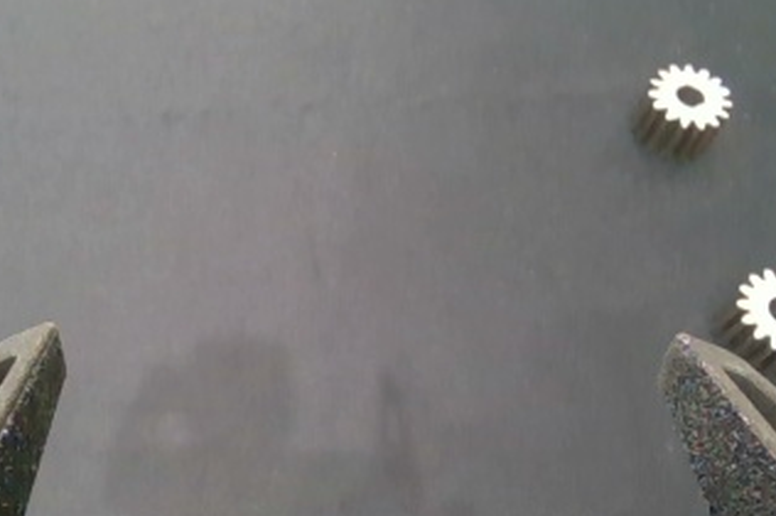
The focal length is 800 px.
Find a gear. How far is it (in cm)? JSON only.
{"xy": [686, 104], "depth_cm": 40.7}
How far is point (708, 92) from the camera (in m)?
0.402
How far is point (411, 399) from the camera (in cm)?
35.6
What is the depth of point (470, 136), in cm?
41.6
